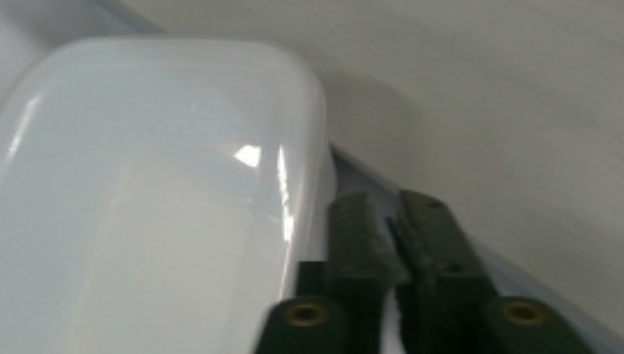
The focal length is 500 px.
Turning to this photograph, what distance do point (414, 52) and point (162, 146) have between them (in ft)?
0.38

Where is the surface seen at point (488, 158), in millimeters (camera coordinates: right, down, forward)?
(67, -7, 188)

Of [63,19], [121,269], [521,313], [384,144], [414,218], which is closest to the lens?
[521,313]

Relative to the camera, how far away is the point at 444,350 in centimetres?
7.6

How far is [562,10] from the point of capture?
0.21 meters

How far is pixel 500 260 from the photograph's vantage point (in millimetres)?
172

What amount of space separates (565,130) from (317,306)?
0.15 metres

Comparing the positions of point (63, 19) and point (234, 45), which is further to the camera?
point (63, 19)

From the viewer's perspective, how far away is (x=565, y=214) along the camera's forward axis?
17.2cm

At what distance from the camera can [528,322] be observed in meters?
0.07

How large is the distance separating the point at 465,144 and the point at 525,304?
127mm

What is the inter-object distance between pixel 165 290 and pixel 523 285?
119mm

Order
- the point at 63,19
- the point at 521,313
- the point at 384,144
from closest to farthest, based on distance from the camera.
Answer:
1. the point at 521,313
2. the point at 384,144
3. the point at 63,19

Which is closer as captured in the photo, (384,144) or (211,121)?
(211,121)

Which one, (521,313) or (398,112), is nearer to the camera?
(521,313)

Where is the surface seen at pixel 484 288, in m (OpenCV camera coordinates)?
(0.027, 0.017, 0.076)

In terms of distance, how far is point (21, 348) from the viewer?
138 mm

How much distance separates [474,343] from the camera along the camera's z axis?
0.07m

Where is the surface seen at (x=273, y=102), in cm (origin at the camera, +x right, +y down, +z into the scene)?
(-1.1, -2.3, 15.7)

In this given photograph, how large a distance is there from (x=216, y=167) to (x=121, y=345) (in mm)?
55

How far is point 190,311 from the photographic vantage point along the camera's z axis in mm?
132

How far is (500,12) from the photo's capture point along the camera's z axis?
21.7 centimetres
